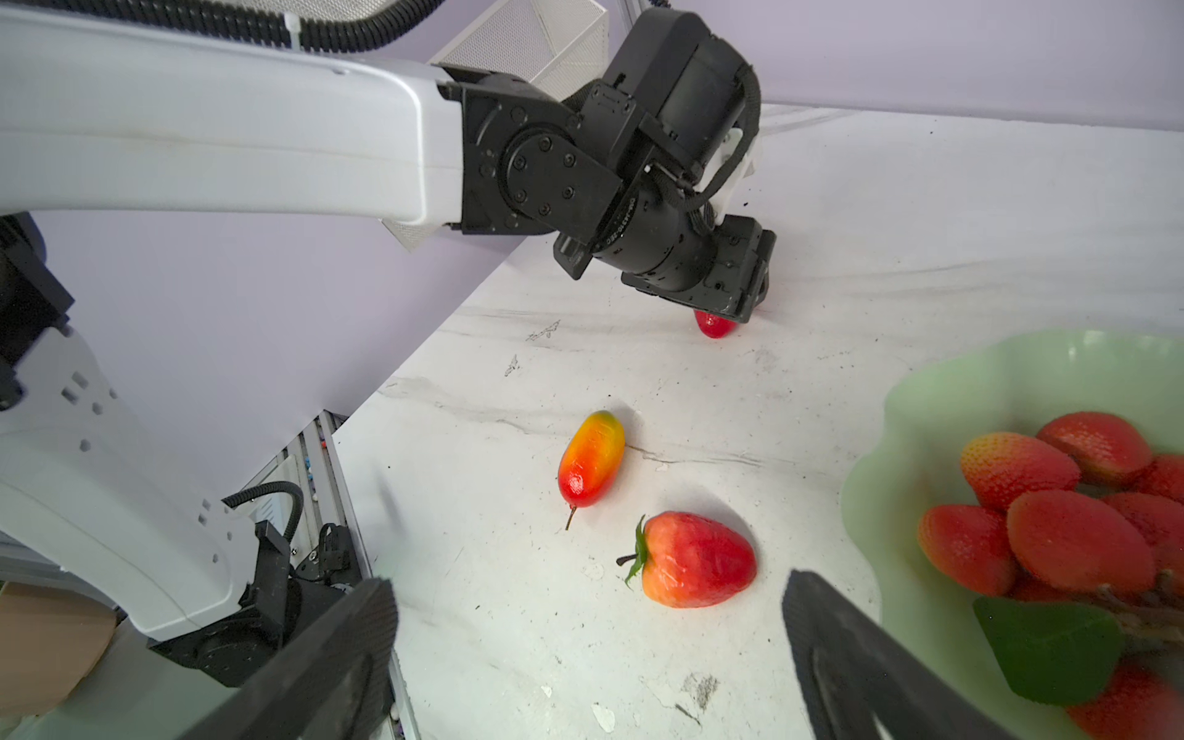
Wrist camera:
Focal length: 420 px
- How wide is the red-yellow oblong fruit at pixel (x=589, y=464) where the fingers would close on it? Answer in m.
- 0.044m
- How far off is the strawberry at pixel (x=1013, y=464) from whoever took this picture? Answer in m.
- 0.197m
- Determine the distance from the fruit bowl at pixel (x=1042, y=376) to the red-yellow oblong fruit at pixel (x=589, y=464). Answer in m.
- 0.280m
